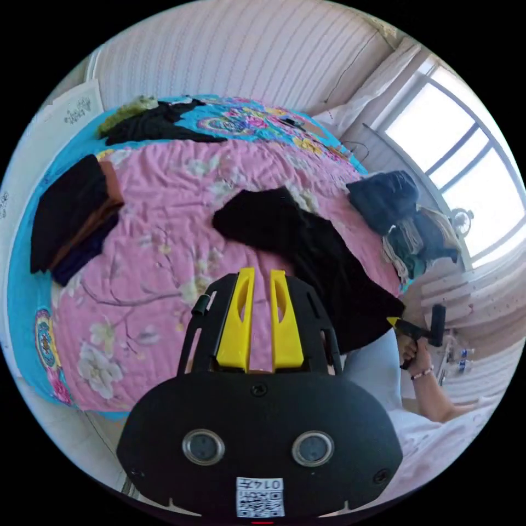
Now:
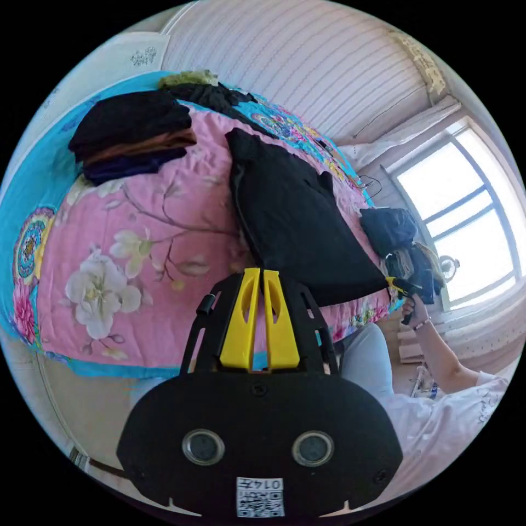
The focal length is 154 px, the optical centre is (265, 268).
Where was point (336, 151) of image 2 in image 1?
[309, 123]
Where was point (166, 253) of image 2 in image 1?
[125, 332]
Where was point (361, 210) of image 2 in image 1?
[348, 185]
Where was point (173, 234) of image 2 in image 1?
[125, 314]
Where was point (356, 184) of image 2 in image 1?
[340, 154]
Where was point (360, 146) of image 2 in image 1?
[336, 109]
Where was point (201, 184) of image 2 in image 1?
[137, 249]
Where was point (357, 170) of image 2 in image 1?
[339, 136]
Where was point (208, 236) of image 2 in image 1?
[153, 306]
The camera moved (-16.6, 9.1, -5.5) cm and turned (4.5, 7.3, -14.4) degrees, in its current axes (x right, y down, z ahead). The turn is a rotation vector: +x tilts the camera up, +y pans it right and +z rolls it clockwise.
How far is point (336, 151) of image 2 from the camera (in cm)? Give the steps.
Match in image 1: (309, 123)
Lens distortion: too large to triangulate
Estimated depth ≈ 136.2 cm
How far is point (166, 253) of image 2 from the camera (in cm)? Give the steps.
Match in image 1: (125, 332)
Lens distortion: too large to triangulate
Estimated depth ≈ 22.4 cm
